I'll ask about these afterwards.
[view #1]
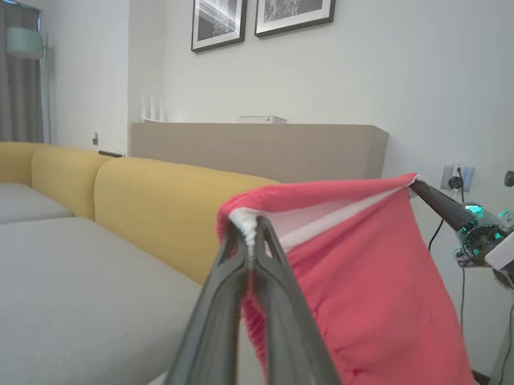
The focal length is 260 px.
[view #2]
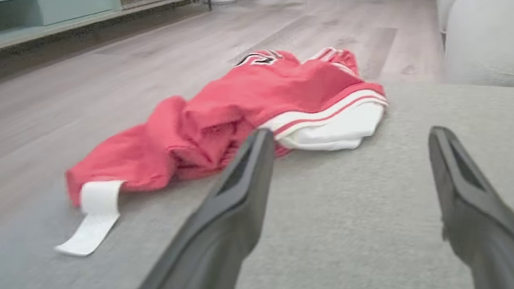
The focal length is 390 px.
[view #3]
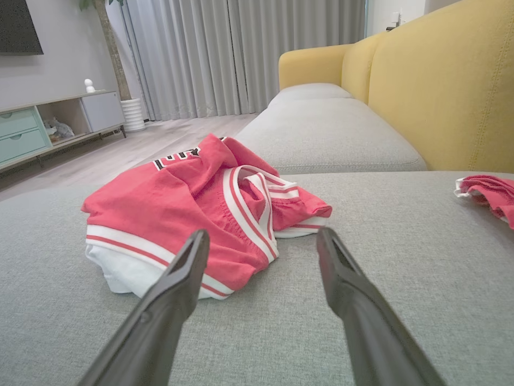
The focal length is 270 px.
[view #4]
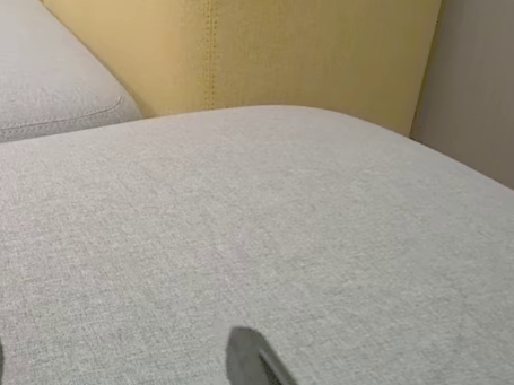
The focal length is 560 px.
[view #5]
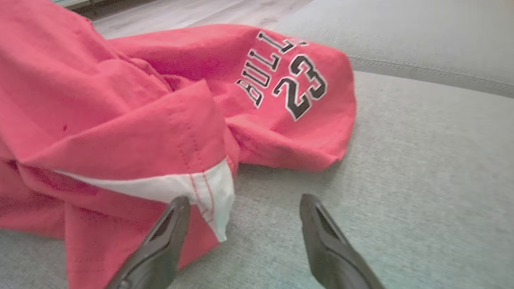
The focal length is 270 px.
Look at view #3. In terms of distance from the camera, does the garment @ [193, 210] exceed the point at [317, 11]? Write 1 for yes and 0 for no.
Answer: 0
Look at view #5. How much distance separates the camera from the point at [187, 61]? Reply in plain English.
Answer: That's 19.2 cm.
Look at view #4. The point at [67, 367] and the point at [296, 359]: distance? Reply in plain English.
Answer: Approximately 9.2 cm.
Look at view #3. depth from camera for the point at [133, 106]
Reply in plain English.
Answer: 325.9 cm, roughly.
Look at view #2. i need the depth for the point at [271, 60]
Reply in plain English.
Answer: 38.3 cm or so.
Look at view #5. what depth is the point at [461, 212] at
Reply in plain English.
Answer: Somewhere near 15.0 cm.
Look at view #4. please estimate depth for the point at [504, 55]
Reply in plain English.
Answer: Around 69.8 cm.
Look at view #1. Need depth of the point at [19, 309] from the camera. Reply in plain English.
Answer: The point at [19, 309] sits about 56.2 cm away.
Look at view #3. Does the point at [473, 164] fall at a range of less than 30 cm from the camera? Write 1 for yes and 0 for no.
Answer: 0
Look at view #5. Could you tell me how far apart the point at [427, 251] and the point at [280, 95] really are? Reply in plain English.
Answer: Roughly 12.0 cm.
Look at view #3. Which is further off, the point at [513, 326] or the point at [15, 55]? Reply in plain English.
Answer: The point at [15, 55] is deeper.
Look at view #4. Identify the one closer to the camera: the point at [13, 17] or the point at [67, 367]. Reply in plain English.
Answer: The point at [67, 367] is closer.
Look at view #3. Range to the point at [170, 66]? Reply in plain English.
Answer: I'd say 377.4 cm.
